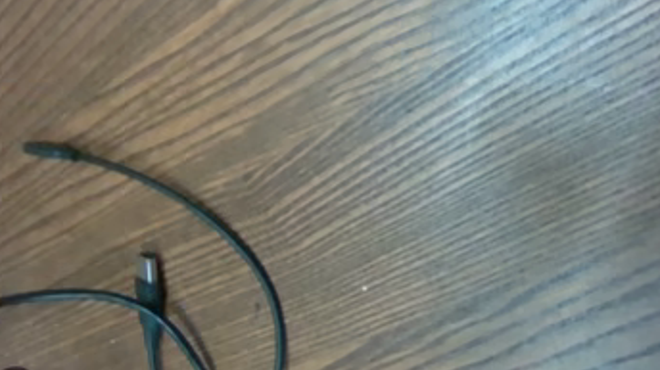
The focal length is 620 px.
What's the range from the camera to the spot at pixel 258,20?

27.0 cm or so.

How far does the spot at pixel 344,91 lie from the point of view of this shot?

25.9 cm, roughly.

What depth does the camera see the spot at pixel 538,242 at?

Roughly 23.6 cm.

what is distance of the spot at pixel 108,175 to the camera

Its depth is about 32.5 cm.

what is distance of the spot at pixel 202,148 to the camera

Looks like 29.6 cm.

